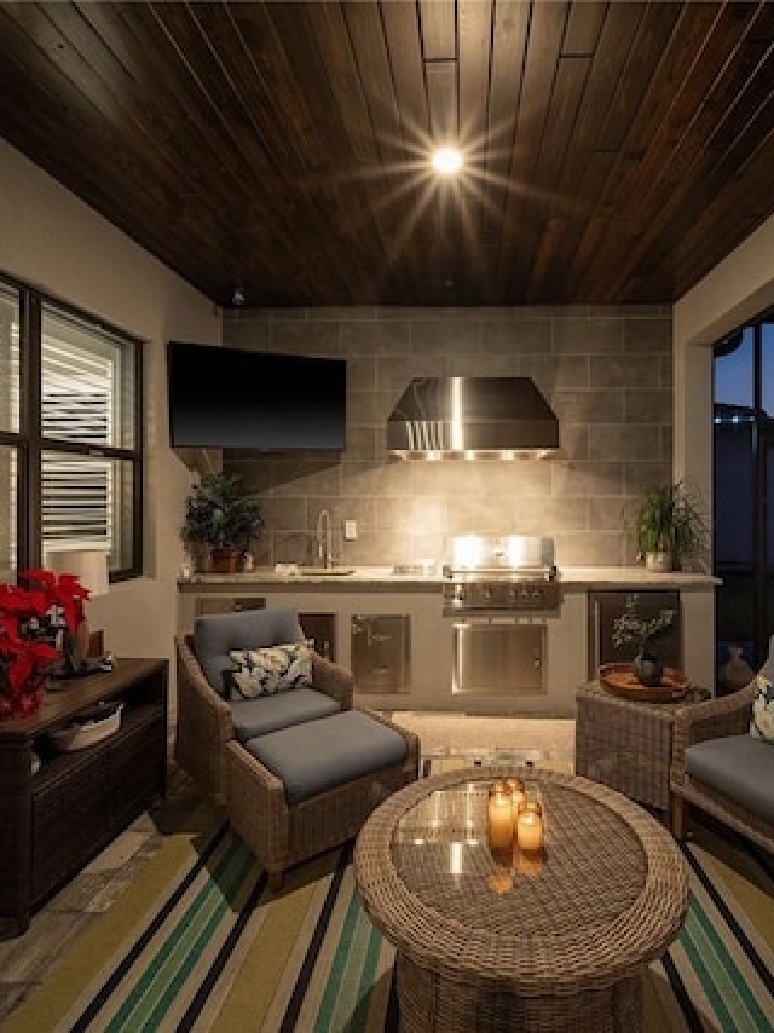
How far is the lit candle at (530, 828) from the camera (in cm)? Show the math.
Opposite edges: (529, 800), (529, 855)
Physical size: about 16.2 cm
Size in pixels = 855 - 800 = 55 px
Focal length: about 550 px
Depth = focal length * physical size / size in pixels = 550 * 16.2 / 55 = 162.0 cm
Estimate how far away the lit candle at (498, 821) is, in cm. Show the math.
Opposite edges: (499, 782), (501, 851)
Physical size: about 20.5 cm
Size in pixels = sqrt((501 - 499)^2 + (851 - 782)^2) = 69 px
Depth = focal length * physical size / size in pixels = 550 * 20.5 / 69 = 163.4 cm
